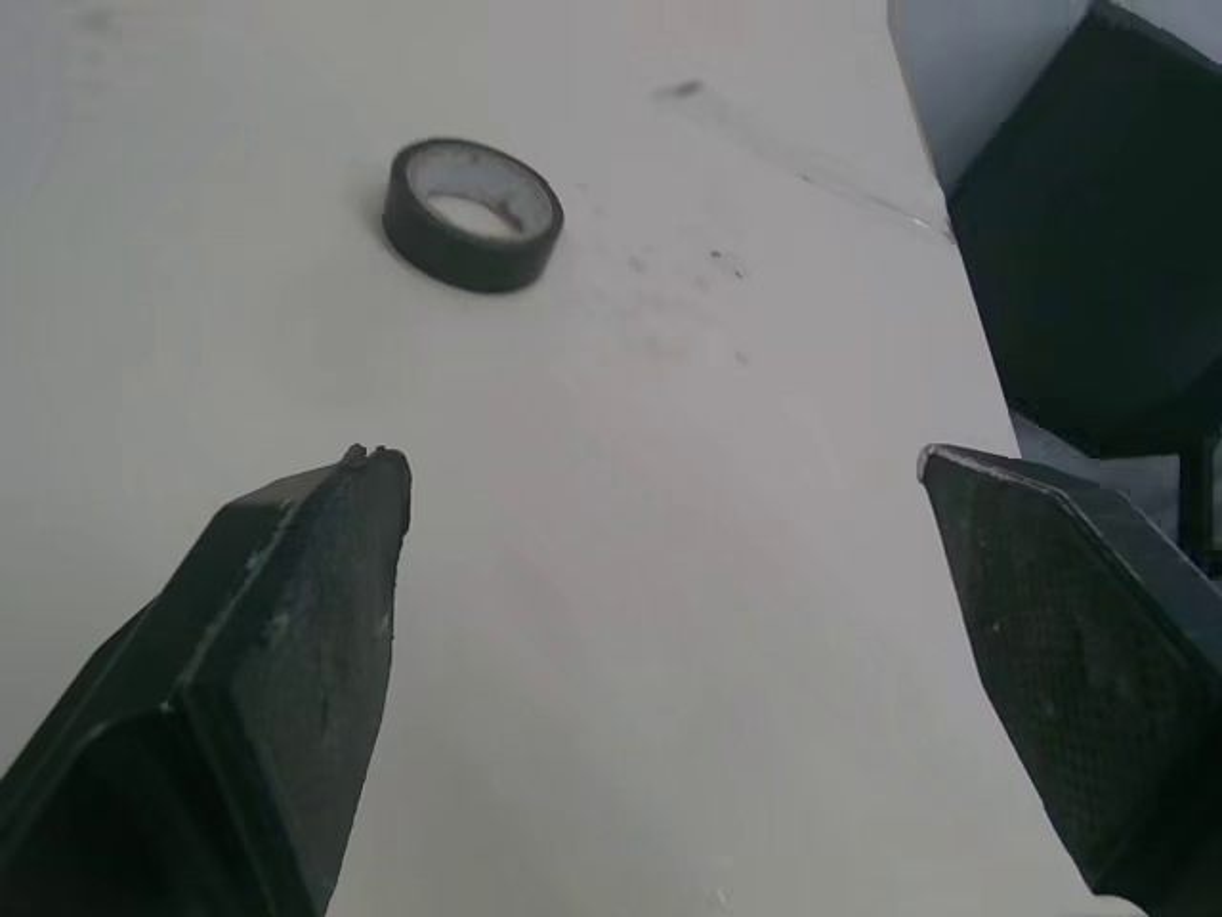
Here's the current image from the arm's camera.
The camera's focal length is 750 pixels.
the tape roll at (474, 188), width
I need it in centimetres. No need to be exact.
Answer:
5 centimetres
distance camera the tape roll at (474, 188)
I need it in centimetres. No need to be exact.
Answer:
24 centimetres
